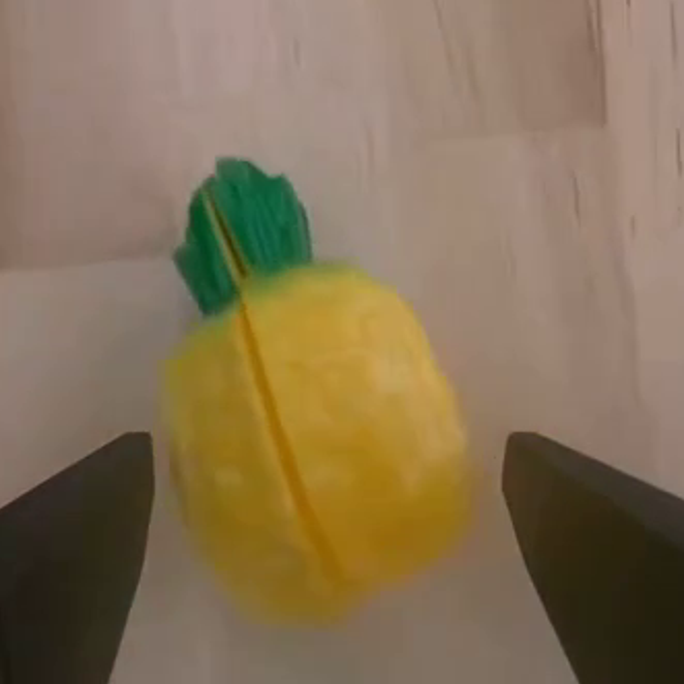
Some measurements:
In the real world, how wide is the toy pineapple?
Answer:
0.042 meters
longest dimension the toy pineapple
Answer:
0.069 meters
